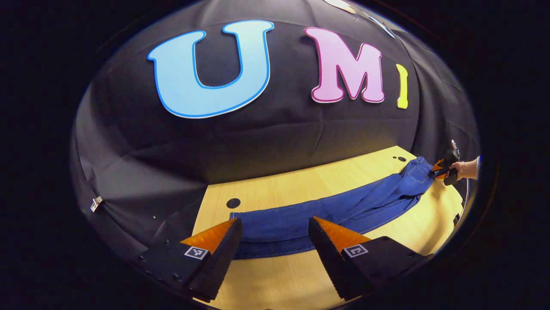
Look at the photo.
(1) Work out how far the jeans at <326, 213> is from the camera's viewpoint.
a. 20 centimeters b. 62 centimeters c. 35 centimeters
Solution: c
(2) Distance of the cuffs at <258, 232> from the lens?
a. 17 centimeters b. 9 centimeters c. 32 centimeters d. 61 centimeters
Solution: c
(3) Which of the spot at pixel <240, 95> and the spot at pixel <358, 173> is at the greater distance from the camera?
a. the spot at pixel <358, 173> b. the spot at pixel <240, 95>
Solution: a
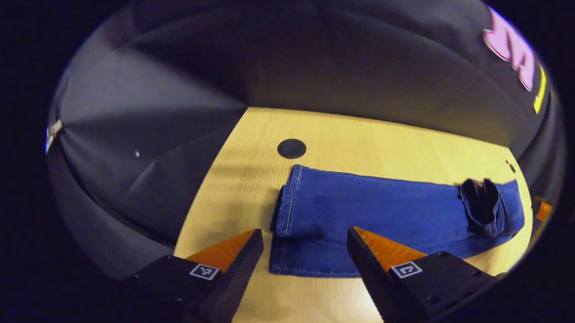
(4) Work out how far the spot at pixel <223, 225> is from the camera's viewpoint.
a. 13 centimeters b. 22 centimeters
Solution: b
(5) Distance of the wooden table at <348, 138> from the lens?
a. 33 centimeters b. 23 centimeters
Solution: a
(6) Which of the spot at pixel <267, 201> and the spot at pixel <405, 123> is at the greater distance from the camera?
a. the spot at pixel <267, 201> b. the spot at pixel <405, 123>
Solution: b
